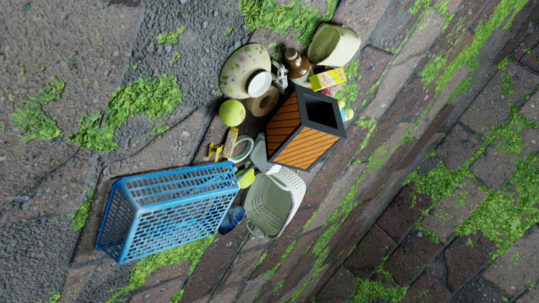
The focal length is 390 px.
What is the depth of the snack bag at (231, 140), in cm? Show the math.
Edge pixels: (234, 127), (225, 158)
Physical size ~ 8.8 cm
Apparent size = sqrt((234 - 225)**2 + (158 - 127)**2) = 32 px
Distance = focal length * physical size / apparent size = 390 * 8.8 / 32 = 107.3 cm
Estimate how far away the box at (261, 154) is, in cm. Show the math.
Edge pixels: (258, 133), (278, 172)
Physical size ~ 12.8 cm
Apparent size = sqrt((278 - 258)**2 + (172 - 133)**2) = 44 px
Distance = focal length * physical size / apparent size = 390 * 12.8 / 44 = 113.5 cm
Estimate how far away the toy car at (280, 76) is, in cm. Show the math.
Edge pixels: (271, 59), (284, 94)
Physical size ~ 9.7 cm
Apparent size = sqrt((284 - 271)**2 + (94 - 59)**2) = 37 px
Distance = focal length * physical size / apparent size = 390 * 9.7 / 37 = 102.2 cm
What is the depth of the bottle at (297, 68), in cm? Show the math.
Edge pixels: (294, 48), (303, 86)
Physical size ~ 10.2 cm
Apparent size = sqrt((303 - 294)**2 + (86 - 48)**2) = 39 px
Distance = focal length * physical size / apparent size = 390 * 10.2 / 39 = 102.0 cm
